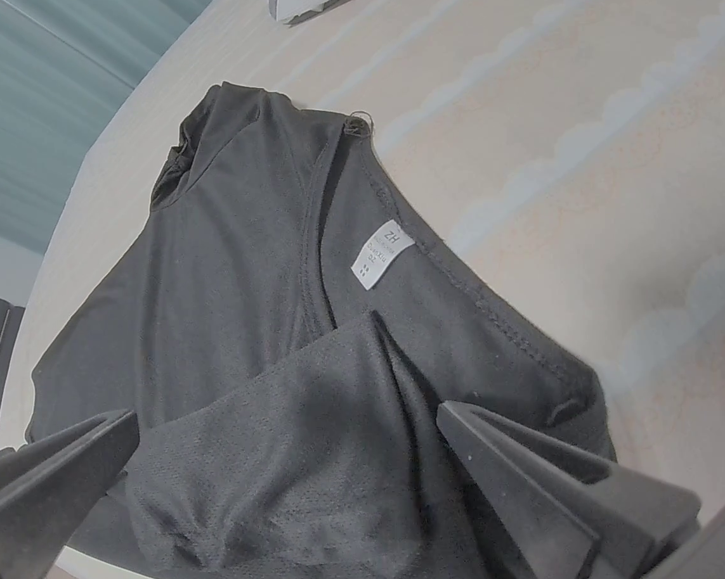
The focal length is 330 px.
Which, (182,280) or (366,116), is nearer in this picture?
(366,116)

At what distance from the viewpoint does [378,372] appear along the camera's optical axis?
0.13 metres

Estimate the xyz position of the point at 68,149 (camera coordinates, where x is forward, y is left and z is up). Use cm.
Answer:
(126.4, 163.1, 77.2)

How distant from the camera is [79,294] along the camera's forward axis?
0.38 metres

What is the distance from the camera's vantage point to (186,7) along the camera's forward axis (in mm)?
950

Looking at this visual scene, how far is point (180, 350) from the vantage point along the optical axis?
20.5 cm

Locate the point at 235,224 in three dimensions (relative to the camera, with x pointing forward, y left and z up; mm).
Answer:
(217, 89, 45)

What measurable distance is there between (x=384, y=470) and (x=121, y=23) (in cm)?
175.8

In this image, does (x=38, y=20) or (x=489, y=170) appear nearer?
(x=489, y=170)

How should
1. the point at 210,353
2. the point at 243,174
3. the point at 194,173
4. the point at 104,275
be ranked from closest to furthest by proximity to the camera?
1. the point at 210,353
2. the point at 243,174
3. the point at 194,173
4. the point at 104,275

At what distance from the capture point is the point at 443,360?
12.5 centimetres

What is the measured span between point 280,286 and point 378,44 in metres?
0.20

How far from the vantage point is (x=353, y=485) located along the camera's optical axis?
114 mm

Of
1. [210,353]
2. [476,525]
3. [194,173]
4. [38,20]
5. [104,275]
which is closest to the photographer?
[476,525]

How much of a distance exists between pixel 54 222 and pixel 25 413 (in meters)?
2.13

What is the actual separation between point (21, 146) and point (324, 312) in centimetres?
224.7

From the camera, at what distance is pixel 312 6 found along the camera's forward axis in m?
0.27

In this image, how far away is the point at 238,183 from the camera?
23.0 centimetres

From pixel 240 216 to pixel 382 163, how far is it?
108 millimetres

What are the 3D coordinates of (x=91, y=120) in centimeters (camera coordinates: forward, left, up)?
(118.9, 139.0, 87.7)

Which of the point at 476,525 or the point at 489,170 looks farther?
the point at 489,170

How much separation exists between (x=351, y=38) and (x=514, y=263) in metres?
0.23

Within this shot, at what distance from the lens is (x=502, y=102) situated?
149mm
